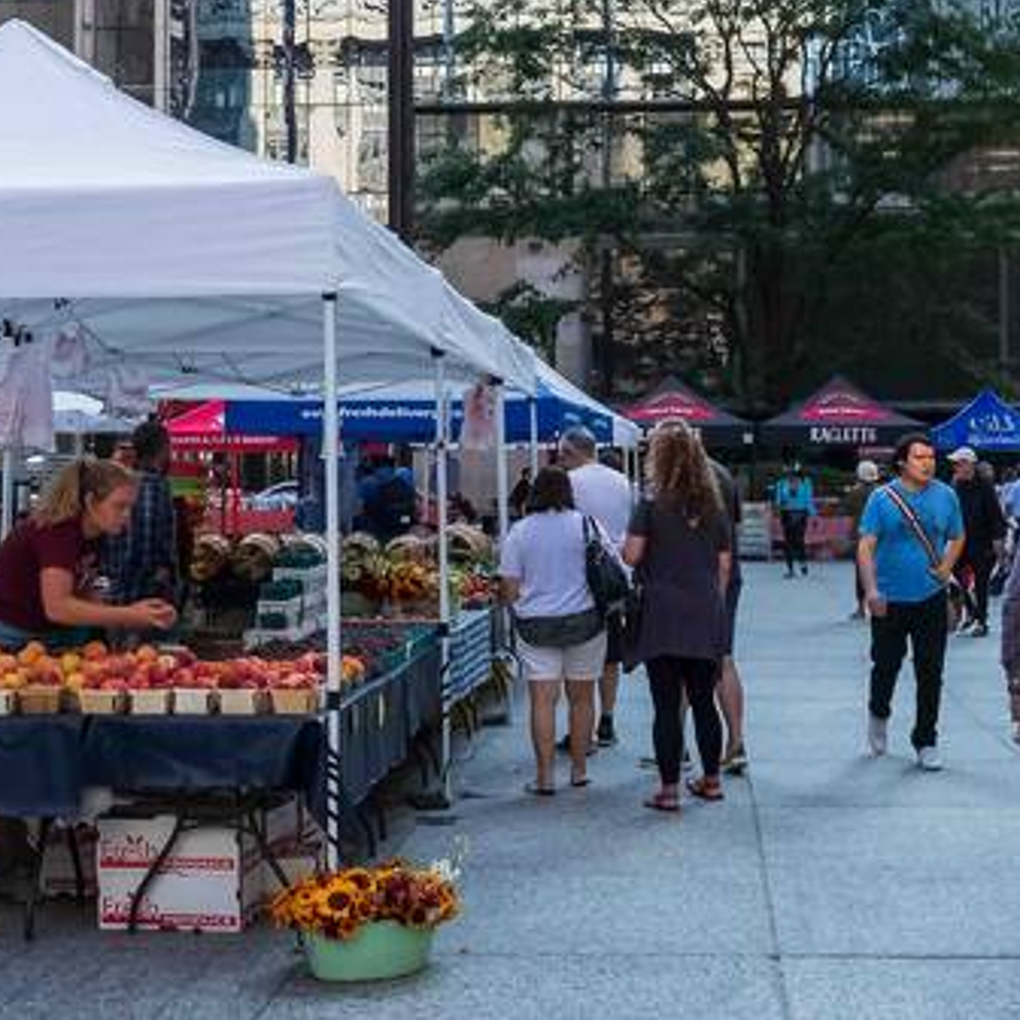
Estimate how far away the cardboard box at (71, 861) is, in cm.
872.7
